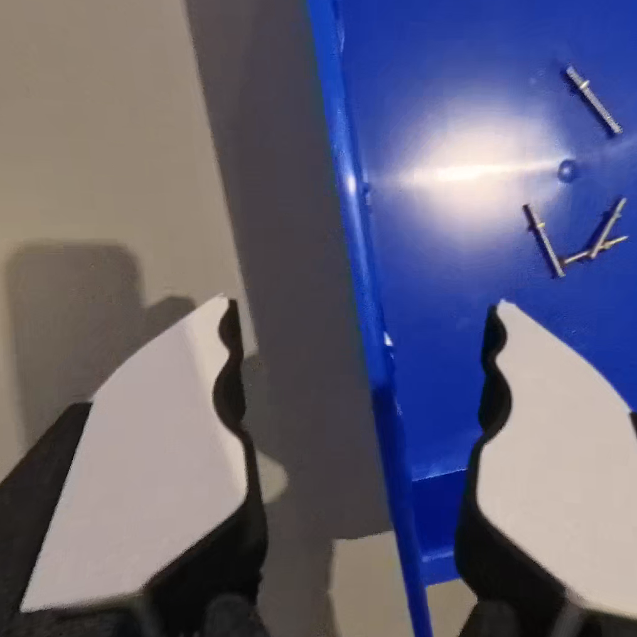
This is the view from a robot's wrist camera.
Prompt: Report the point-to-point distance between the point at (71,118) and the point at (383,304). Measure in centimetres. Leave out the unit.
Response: 14.1

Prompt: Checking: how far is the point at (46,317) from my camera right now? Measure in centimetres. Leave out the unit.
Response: 21.8

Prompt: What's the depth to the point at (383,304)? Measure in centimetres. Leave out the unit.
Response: 22.1

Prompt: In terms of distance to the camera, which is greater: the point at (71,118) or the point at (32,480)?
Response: point at (71,118)

